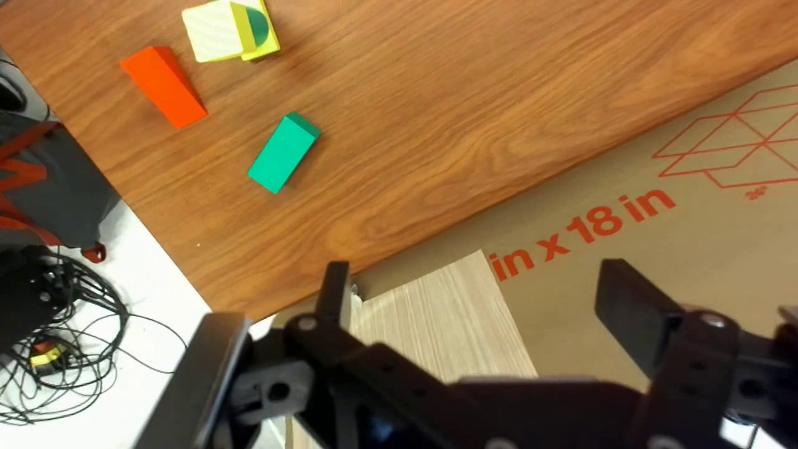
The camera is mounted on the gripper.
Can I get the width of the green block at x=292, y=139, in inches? It's about 1.1 in across.
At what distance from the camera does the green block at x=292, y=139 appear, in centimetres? Somewhere near 35.0 cm.
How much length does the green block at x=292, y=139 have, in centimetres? I make the green block at x=292, y=139 about 6.4 cm.
